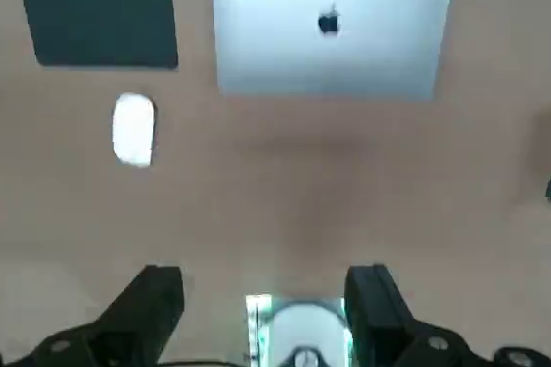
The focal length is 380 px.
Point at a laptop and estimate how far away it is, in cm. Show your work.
Pixel: (330, 9)
Edge pixels: (214, 5), (446, 13)
Size in pixels = sqrt((446 - 214)^2 + (13 - 5)^2) = 232 px
Actual size ≈ 30.3 cm
Depth = focal length * actual size / size in pixels = 380 * 30.3 / 232 = 49.6 cm
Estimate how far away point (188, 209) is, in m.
0.644
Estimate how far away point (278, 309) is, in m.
0.725
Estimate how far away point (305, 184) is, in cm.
61.3
